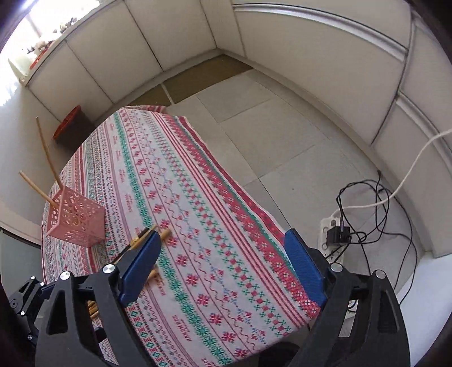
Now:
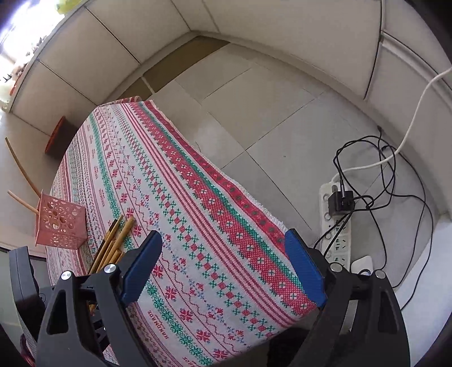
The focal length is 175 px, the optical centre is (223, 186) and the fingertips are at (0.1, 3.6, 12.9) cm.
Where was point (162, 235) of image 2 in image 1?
[202, 248]
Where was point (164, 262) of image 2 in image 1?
[201, 272]
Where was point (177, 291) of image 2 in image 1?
[211, 297]
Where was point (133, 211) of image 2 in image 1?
[169, 223]
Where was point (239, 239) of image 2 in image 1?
[270, 257]
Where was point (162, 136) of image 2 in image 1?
[201, 158]
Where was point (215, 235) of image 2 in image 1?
[252, 252]
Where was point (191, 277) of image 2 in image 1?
[226, 286]
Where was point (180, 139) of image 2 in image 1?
[217, 164]
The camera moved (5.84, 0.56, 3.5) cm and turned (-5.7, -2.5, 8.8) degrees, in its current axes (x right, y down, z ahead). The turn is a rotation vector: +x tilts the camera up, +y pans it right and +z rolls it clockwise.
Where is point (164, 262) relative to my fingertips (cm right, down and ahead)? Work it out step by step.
Match in image 1: (201, 272)
Lens distortion: too large to triangulate
Depth ≈ 16.5 cm
Right of the camera ≈ -6.2 cm
Down from the camera ≈ 8.0 cm
Offset = (right, down, depth) - fingertips = (-6.2, 8.0, 16.5) - (0.1, 3.6, 12.9) = (-6.3, 4.4, 3.6) cm
Is that point where the fingertips would close? no
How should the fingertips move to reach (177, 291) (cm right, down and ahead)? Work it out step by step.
Match in image 1: (211, 297)
Lens distortion: too large to triangulate
Depth ≈ 15.0 cm
Right of the camera ≈ -4.6 cm
Down from the camera ≈ 10.6 cm
Offset = (right, down, depth) - fingertips = (-4.6, 10.6, 15.0) - (0.1, 3.6, 12.9) = (-4.7, 7.0, 2.1) cm
Is that point where the fingertips would close? no
